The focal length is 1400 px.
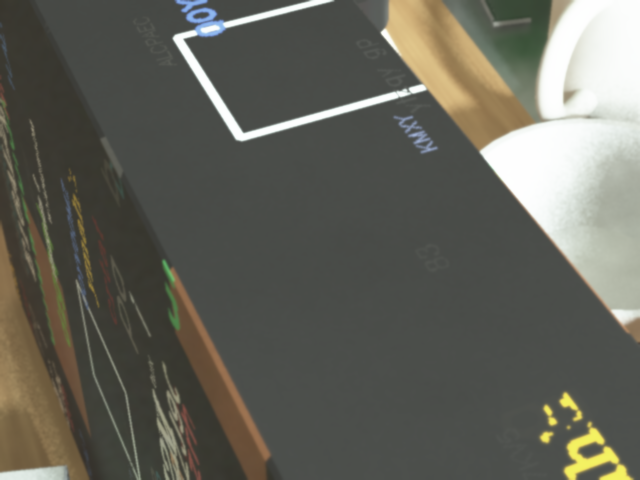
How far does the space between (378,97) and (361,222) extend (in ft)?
0.107

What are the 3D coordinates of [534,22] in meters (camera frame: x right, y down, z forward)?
(0.097, -0.098, 0.633)

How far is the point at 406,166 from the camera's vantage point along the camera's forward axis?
0.750ft

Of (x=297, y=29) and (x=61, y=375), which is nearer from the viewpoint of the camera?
(x=297, y=29)

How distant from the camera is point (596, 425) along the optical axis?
0.617 ft

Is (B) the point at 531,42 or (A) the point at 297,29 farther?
(B) the point at 531,42

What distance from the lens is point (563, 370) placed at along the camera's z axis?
7.69 inches

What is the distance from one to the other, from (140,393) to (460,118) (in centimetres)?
32.4

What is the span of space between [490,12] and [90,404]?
1.078 ft

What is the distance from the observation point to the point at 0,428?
0.459m

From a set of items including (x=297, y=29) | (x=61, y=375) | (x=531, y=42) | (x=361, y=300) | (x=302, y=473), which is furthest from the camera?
(x=531, y=42)

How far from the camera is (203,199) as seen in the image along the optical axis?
22.3 cm

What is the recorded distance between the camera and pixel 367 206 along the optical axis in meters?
0.221

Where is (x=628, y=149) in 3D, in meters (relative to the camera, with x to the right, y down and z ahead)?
(0.114, -0.034, 0.518)

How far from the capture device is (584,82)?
1.795ft

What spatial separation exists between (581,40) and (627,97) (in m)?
0.029

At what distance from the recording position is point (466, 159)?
9.04 inches

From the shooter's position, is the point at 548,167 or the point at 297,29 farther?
the point at 548,167

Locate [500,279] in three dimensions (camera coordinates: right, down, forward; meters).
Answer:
(0.027, 0.006, 0.209)

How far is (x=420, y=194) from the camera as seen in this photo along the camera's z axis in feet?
0.733

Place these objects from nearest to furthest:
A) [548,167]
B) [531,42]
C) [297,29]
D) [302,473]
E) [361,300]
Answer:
[302,473] < [361,300] < [297,29] < [548,167] < [531,42]

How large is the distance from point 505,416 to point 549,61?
334 mm

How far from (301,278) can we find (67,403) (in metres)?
0.246
